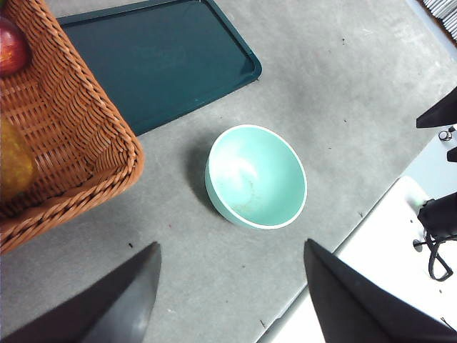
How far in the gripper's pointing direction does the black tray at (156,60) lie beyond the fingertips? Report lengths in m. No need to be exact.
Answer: 0.33
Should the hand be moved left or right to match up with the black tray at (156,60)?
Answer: left
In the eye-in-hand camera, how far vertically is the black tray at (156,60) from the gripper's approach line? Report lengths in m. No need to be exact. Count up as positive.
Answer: 0.06
